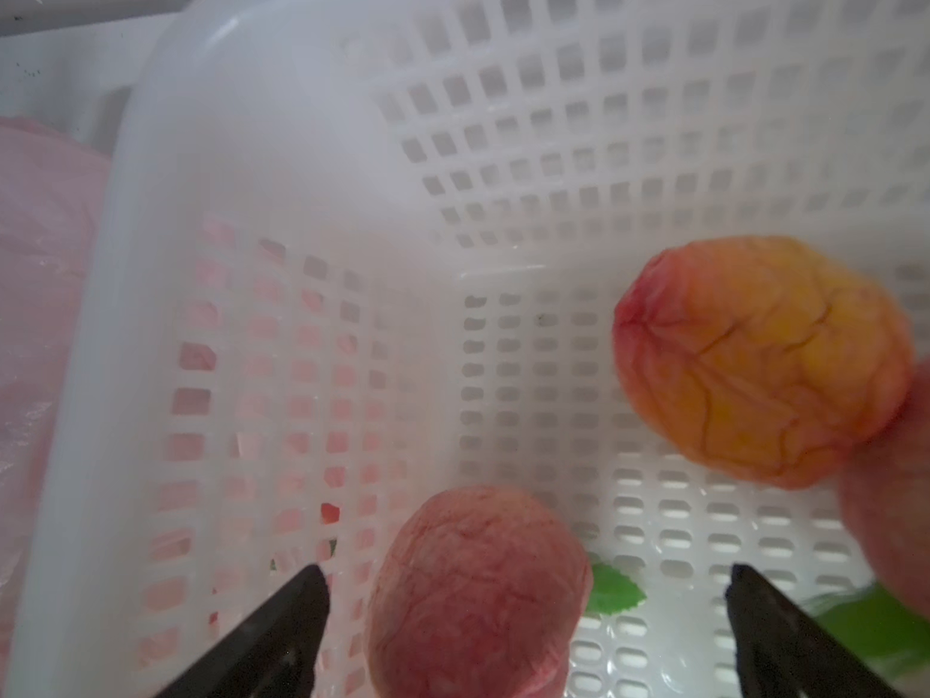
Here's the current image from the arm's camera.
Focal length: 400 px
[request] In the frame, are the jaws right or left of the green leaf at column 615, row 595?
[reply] Left.
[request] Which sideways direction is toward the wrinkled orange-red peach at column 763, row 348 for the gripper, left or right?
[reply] Right.
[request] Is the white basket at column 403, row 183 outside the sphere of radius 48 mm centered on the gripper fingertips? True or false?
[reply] True.
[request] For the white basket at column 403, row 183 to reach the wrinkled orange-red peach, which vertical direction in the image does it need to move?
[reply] Down.
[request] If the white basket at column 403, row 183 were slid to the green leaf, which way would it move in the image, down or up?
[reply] Down.
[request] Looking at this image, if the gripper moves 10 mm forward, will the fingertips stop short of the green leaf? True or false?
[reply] True.
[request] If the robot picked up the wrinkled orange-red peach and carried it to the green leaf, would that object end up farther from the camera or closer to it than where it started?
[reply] Farther.
